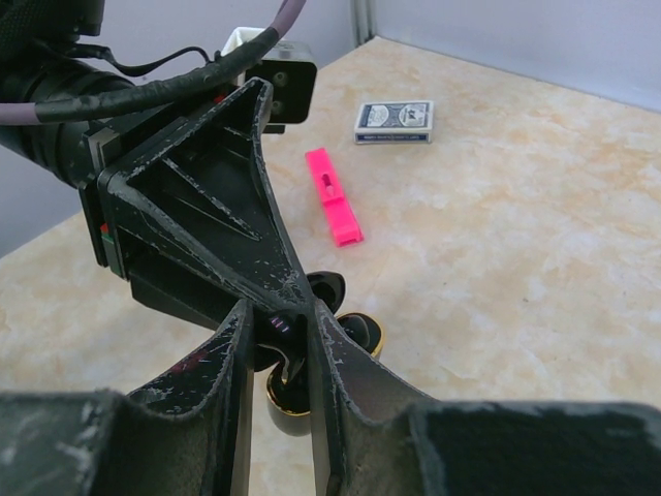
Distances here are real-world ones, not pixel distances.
1. What's the as-the-crow-flies distance from pixel [585, 242] to pixel [203, 166]?
35.6 cm.
2. camera to pixel [518, 41] distance pls
60.9 cm.
3. How much deeper does pixel [7, 317] sit in the image than pixel [203, 166]?
25.6 cm.
4. Compute the depth of pixel [585, 242] in camera coordinates.
40.6 cm.
